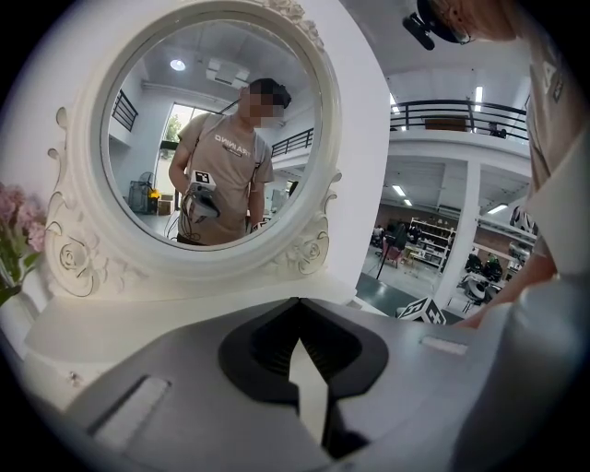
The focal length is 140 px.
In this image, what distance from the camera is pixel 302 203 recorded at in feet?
1.049

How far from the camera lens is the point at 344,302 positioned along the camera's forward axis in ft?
1.068

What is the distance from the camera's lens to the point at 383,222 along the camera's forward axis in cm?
515.5

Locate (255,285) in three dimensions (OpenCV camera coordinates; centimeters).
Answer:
(-9.9, 12.5, 31.2)

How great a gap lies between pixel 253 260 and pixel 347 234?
0.435 metres

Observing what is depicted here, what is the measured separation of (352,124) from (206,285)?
24.81 inches

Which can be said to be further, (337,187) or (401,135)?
(401,135)

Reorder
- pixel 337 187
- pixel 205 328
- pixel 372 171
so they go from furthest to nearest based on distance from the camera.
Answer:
pixel 372 171, pixel 337 187, pixel 205 328

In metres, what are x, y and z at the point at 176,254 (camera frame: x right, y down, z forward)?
(-0.203, 0.037, 0.189)

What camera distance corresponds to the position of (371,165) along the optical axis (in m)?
0.581

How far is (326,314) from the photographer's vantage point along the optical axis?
0.249 feet

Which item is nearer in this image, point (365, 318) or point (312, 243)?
point (365, 318)

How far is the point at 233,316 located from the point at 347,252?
627 mm

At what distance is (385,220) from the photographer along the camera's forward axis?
5.135 m

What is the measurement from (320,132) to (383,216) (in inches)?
235.64

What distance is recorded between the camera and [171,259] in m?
0.180

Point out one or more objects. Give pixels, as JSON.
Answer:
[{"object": "mirror", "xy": [212, 138]}]

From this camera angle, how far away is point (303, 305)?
9.6 centimetres
